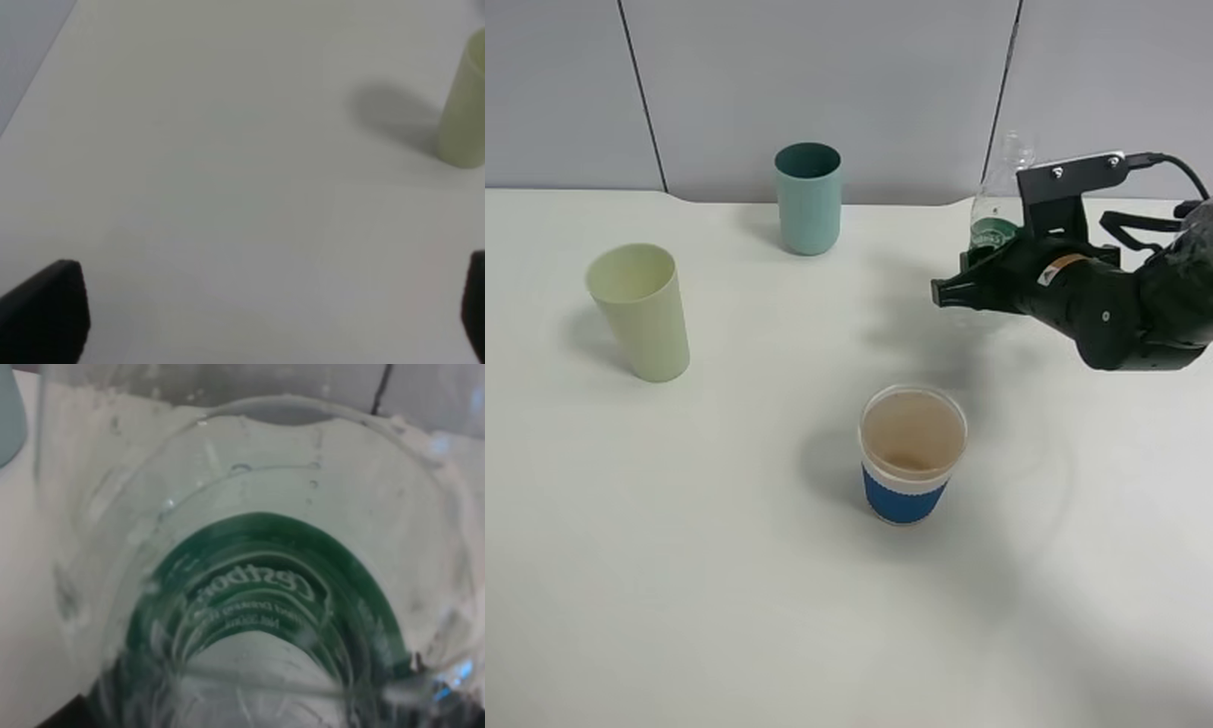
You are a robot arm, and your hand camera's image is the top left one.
The z-distance from the camera to the point at (416, 256) is 0.300 metres.
The camera's distance to the point at (41, 174) is greater than its distance to the pale green cup near (464, 114) by 0.051 metres.
Checking the point at (128, 216) against the point at (328, 54), the one with less depth is the point at (128, 216).
The point at (124, 267) is at a depth of 0.300 metres.
The point at (122, 256) lies at roughly 0.305 metres from the camera.
The real-world distance between the point at (128, 216) and the pale green cup near (464, 114) is approximately 0.285 metres.
From the lens, the point at (49, 255) is about 0.306 metres away.
